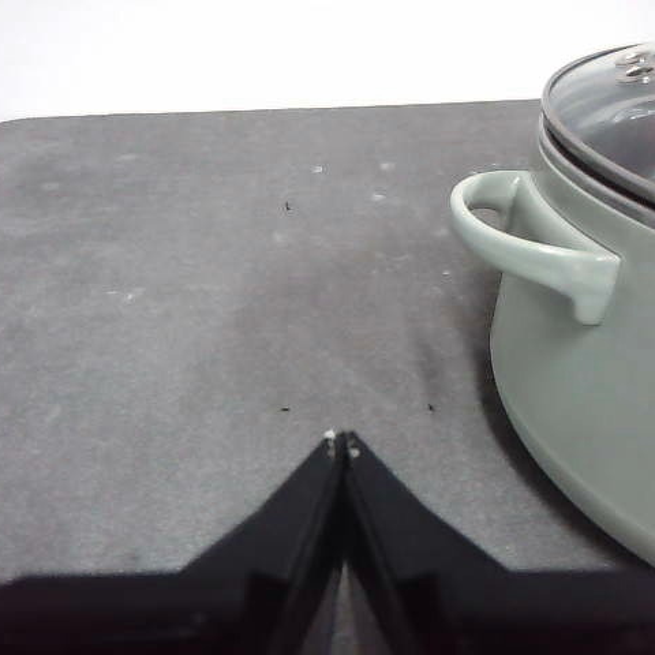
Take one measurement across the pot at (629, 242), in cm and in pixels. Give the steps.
True size ~ 19.8 cm
Opposite edges: (609, 51), (609, 532)
Apparent size = 532 - 51 = 481 px
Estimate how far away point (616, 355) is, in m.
0.20
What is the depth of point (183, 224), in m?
0.48
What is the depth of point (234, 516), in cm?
25.6
